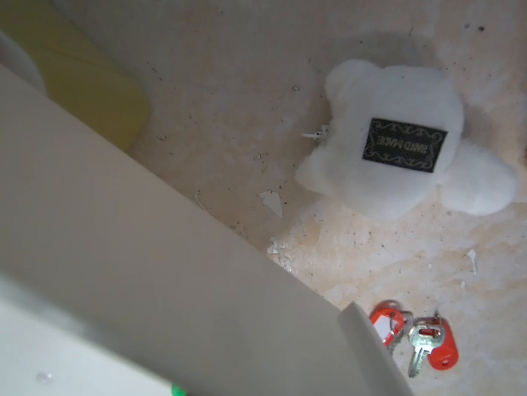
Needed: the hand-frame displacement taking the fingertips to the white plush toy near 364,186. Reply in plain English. 5.4 centimeters right, 4.7 centimeters up and 5.1 centimeters forward in the hand's frame.
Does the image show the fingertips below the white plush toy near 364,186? Yes.
